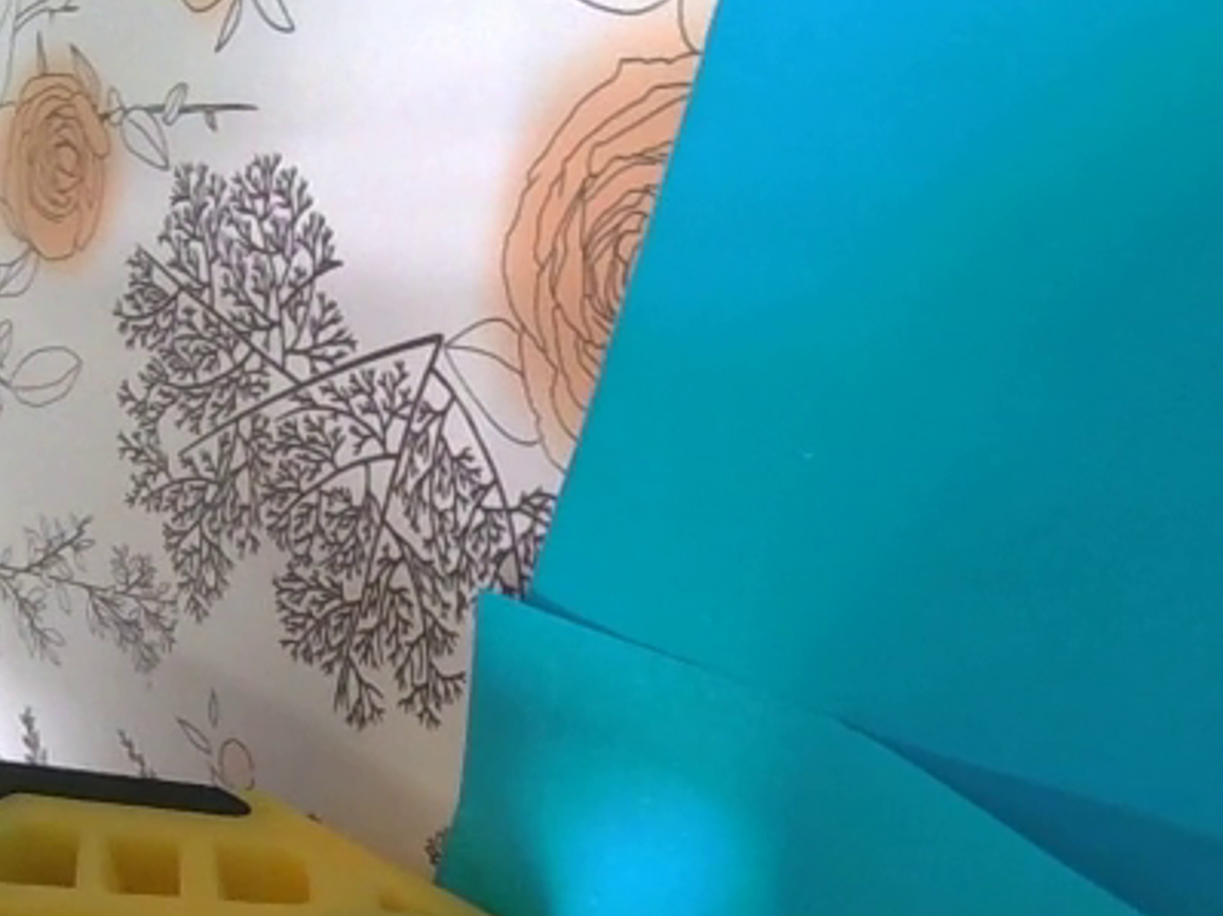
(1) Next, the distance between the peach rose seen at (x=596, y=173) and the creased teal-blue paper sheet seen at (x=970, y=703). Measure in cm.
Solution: 5.9 cm
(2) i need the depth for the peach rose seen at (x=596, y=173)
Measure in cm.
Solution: 11.3 cm
